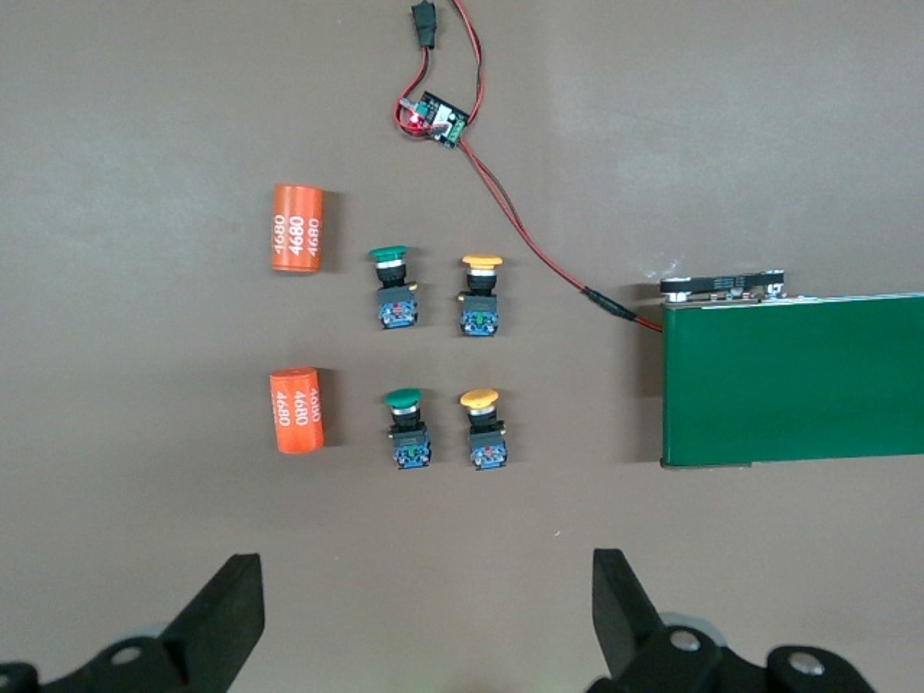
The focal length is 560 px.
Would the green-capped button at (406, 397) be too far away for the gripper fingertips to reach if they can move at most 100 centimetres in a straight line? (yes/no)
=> no
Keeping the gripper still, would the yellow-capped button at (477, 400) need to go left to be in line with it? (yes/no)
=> yes
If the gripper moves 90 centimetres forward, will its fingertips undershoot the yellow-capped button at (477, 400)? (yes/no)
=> no
